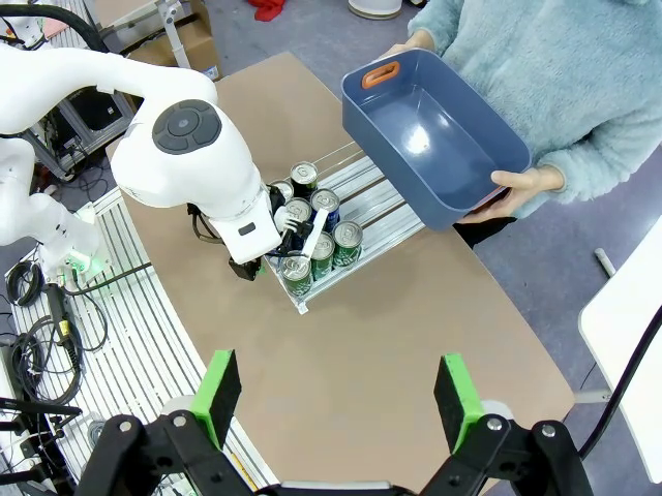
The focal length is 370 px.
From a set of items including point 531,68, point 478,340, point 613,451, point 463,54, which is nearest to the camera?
point 531,68

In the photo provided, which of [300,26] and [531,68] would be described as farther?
[300,26]

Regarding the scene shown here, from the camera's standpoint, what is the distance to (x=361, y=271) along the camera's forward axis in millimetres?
750

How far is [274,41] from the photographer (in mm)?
2179

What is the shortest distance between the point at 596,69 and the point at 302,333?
69.0 centimetres

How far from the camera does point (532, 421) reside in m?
0.65

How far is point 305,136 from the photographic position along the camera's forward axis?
0.86 m

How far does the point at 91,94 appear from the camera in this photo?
1.74m

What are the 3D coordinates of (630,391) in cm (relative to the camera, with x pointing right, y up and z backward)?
(74.2, -33.0, -65.8)

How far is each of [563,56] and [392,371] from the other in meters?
0.63

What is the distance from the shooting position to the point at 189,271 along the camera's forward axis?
2.458 ft

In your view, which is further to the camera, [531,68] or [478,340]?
[478,340]

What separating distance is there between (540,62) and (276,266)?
612 mm

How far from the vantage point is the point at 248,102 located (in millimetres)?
906

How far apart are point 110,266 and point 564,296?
197.6 cm

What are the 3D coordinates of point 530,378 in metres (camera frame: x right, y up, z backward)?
(0.420, -0.255, -0.675)

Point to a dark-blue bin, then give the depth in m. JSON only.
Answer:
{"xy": [434, 135], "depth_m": 0.613}

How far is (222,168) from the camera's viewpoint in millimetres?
353
